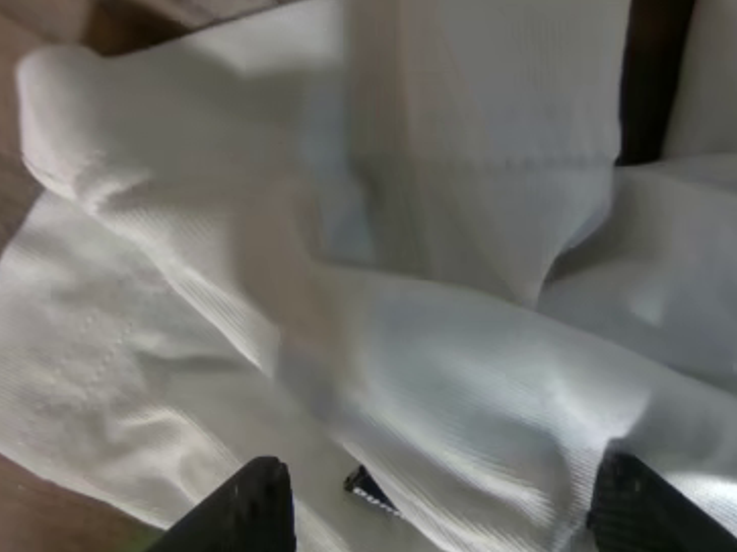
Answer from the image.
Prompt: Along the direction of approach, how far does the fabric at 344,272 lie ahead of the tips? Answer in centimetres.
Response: 1.0

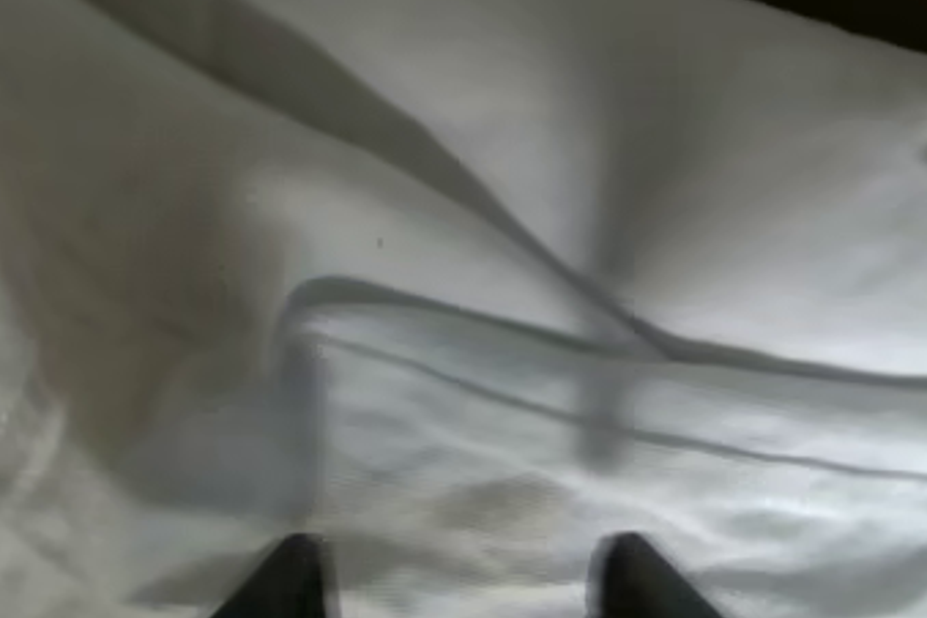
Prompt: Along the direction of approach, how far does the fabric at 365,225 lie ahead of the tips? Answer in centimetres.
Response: 0.8

